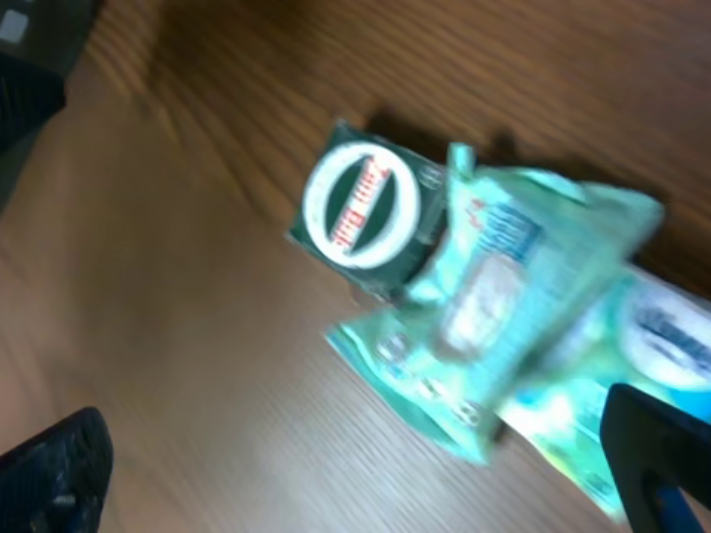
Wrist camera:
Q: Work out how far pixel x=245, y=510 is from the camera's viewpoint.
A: 0.278 metres
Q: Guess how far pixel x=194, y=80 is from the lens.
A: 0.304 metres
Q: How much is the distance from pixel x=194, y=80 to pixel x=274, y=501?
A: 0.260 metres
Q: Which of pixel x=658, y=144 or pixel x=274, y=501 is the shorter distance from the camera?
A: Pixel x=658, y=144
